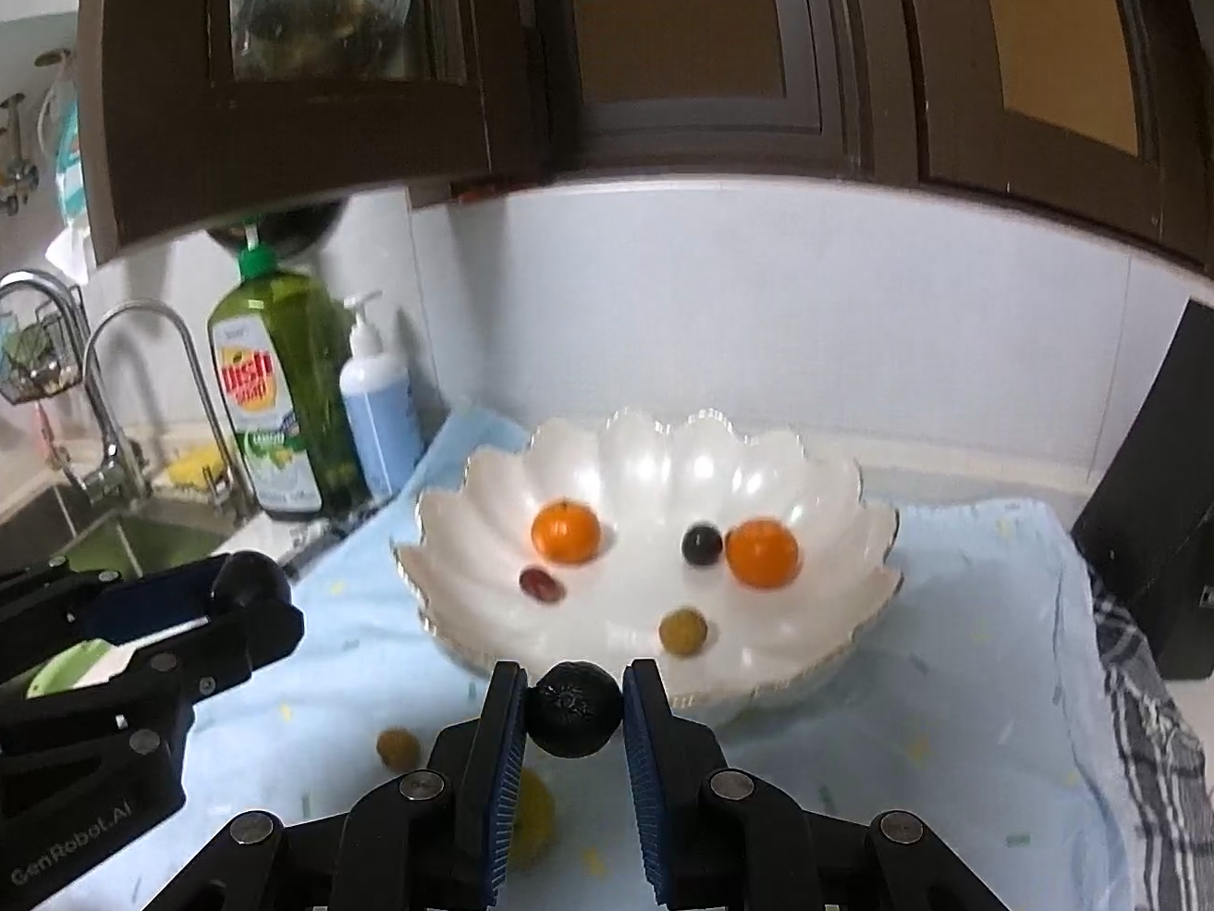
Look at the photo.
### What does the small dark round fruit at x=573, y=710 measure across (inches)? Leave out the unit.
0.9

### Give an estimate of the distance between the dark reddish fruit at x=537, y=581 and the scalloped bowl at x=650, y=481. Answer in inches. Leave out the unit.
5.1

